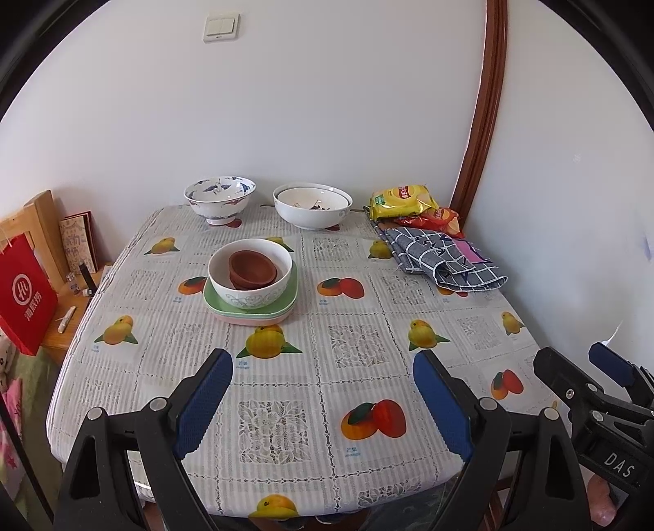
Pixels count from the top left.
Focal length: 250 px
The distance of the table at x=368, y=409 from the point at x=347, y=290 is about 8.5 inches.
The distance of the point at x=415, y=188 from the point at x=433, y=385 is about 25.4 inches.
The distance of the point at x=390, y=328 from the point at x=488, y=306 is about 10.4 inches.
